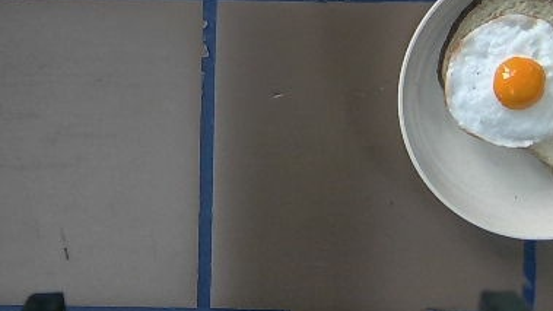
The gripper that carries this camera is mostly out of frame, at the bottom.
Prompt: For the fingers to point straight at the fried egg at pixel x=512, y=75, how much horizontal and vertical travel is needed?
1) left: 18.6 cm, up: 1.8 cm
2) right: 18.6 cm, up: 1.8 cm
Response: 2) right: 18.6 cm, up: 1.8 cm

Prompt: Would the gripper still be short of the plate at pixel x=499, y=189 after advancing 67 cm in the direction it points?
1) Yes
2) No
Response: 2) No

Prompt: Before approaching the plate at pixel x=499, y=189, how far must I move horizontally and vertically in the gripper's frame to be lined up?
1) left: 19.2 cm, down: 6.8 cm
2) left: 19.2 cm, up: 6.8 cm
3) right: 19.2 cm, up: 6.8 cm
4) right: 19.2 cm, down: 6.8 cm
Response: 4) right: 19.2 cm, down: 6.8 cm

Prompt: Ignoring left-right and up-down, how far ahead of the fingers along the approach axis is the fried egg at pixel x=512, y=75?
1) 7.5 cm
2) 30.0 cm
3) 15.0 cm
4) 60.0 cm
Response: 2) 30.0 cm

